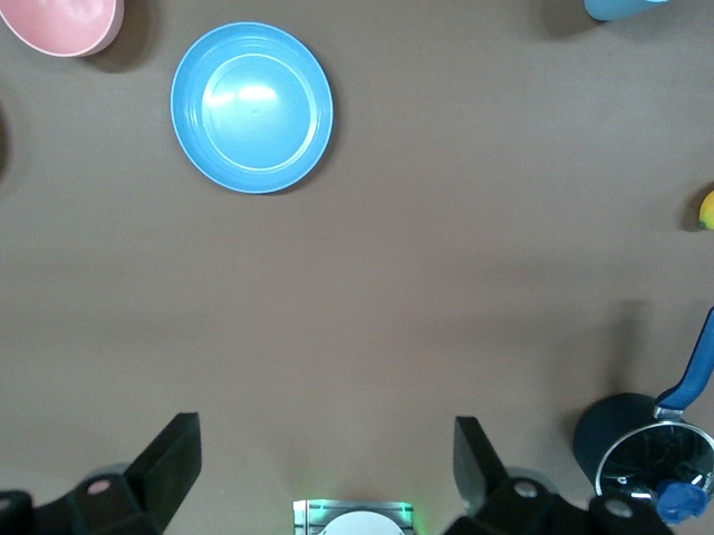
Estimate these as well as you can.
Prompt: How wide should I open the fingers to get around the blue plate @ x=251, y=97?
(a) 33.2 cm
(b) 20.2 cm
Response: (b)

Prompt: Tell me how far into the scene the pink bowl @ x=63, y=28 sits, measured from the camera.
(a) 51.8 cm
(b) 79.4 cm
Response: (a)

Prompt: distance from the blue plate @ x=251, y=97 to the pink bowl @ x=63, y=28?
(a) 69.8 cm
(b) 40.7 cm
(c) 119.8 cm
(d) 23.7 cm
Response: (d)

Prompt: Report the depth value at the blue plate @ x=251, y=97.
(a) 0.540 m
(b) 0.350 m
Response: (a)

